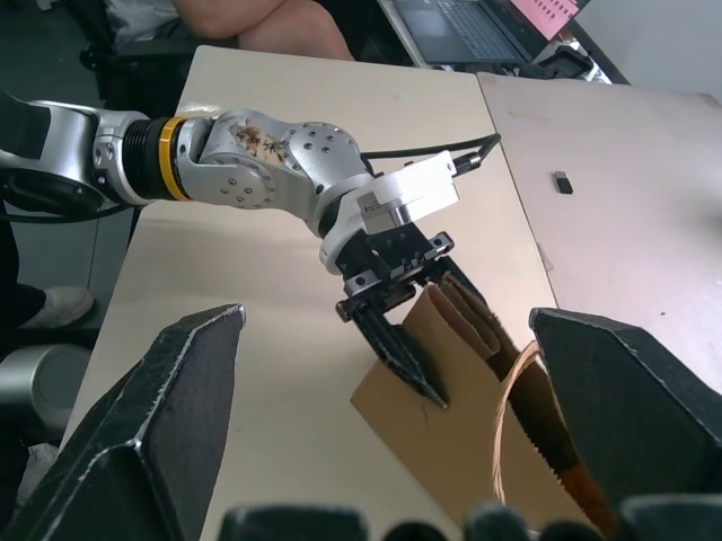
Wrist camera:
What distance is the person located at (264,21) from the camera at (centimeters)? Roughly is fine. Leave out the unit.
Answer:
77
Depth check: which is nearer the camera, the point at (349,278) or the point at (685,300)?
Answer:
point at (349,278)
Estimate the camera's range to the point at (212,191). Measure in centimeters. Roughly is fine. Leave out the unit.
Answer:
30
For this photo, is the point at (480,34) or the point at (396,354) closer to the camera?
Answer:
point at (396,354)
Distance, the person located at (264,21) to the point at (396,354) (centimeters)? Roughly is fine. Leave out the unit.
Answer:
74
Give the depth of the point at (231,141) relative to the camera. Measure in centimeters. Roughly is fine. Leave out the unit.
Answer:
29
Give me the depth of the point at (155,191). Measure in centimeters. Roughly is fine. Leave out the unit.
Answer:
31
